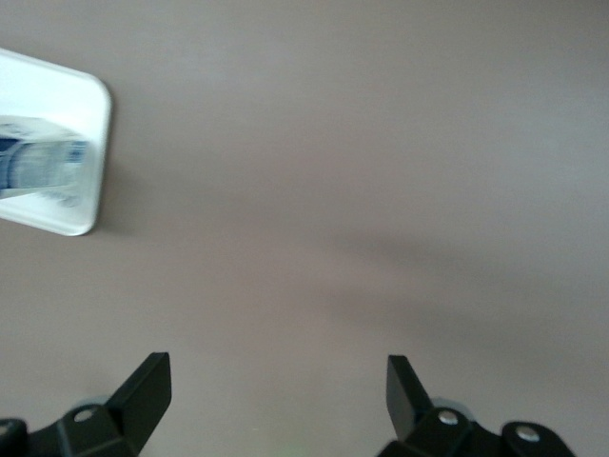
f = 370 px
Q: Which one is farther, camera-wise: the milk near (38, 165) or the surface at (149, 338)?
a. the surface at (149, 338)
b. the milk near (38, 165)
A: a
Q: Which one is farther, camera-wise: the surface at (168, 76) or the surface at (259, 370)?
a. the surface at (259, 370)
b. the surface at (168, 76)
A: a
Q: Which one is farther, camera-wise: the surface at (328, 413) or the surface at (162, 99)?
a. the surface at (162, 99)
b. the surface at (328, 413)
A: b
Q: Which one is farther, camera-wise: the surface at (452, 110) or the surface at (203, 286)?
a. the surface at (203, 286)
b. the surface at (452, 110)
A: a
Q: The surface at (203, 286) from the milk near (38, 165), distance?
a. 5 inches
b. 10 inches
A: b
